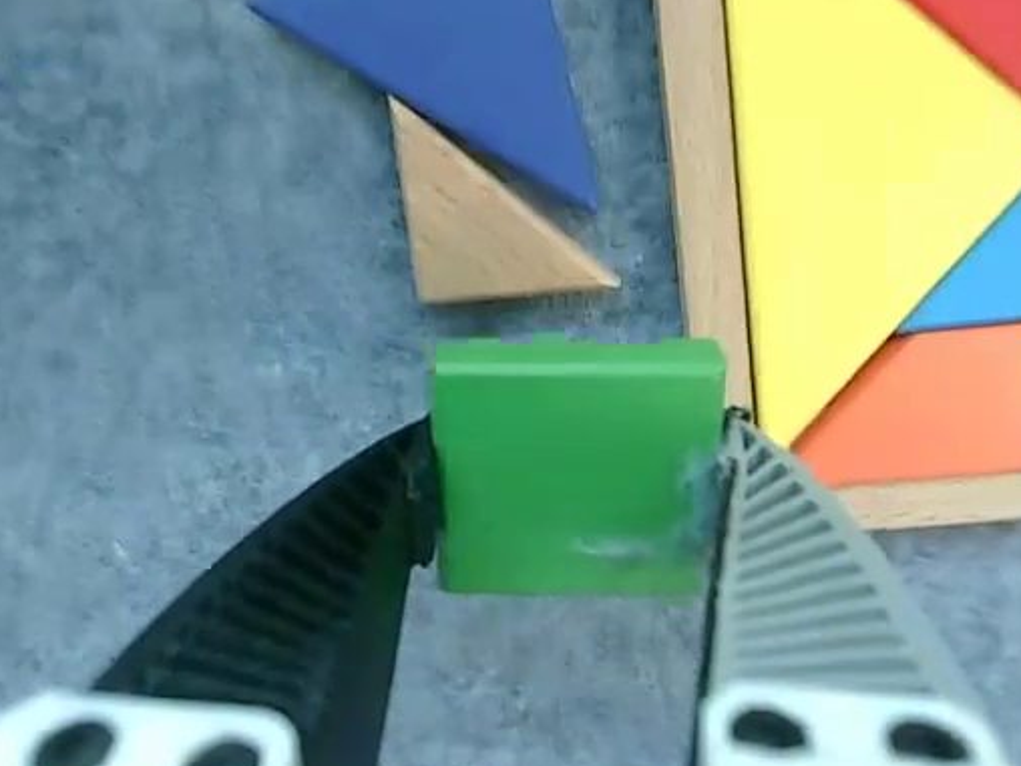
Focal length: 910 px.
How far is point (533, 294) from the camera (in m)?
0.16
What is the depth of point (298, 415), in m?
0.17
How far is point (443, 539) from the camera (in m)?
0.12
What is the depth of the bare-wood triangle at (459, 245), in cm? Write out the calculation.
Physical size ≈ 2.4 cm
Edge pixels: (419, 296), (507, 187)
Apparent size = √((507 − 419)² + (296 − 187)²) = 140 px
Depth = focal length × physical size ÷ apparent size = 910 × 2.4 ÷ 140 = 15.6 cm
